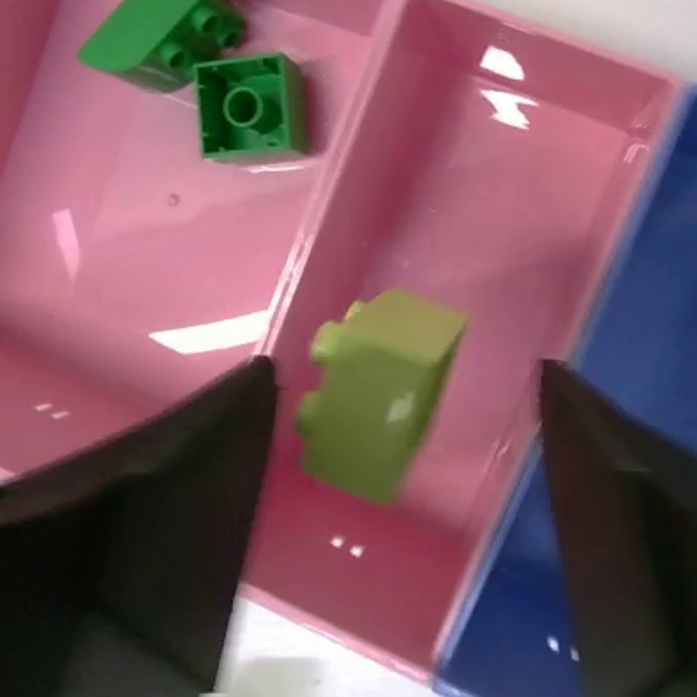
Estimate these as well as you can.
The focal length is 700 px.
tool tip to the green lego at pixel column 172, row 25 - 15 centimeters.
